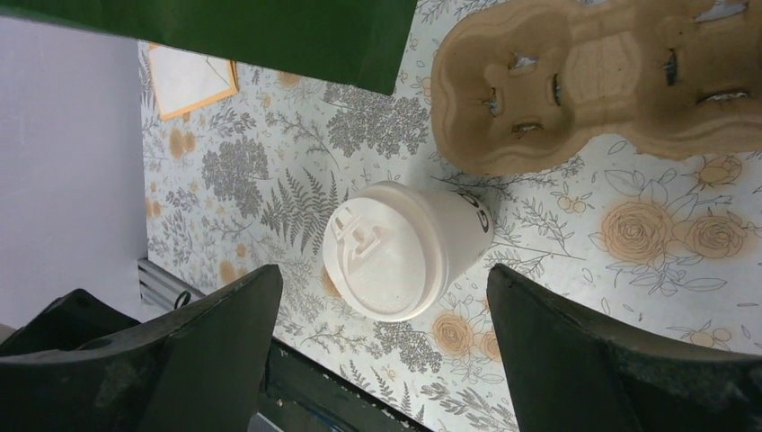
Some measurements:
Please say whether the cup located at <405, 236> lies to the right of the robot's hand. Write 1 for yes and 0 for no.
1
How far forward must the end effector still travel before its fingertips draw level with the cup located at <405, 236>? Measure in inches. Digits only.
2.1
